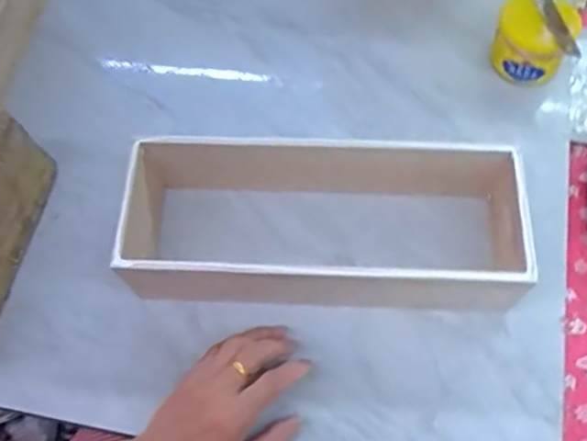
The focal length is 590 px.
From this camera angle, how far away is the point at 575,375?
515mm

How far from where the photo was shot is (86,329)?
55.0 cm

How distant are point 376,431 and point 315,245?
0.175 meters

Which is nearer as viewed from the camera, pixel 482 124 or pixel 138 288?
pixel 138 288

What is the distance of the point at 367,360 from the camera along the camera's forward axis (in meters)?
0.519

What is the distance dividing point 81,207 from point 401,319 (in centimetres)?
34.4

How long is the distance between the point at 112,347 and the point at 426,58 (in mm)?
447

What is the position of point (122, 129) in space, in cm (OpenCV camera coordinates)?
(-18.9, -10.1, 65.9)

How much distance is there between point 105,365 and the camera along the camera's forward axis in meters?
0.536

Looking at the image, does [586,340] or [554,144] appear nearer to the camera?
[586,340]

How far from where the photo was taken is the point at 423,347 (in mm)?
516

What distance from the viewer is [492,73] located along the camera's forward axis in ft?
2.106

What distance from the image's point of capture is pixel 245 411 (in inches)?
17.99

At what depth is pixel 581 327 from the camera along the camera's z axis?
0.532 metres

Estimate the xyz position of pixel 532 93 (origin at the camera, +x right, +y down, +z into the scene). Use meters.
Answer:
(0.264, -0.140, 0.636)

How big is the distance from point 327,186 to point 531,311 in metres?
0.222

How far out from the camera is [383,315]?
1.746 feet

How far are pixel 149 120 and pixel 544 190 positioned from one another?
434 mm

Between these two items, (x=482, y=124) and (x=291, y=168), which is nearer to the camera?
(x=291, y=168)

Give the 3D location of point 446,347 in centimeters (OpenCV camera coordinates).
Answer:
(13.5, 11.3, 51.4)

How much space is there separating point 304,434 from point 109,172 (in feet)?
1.117
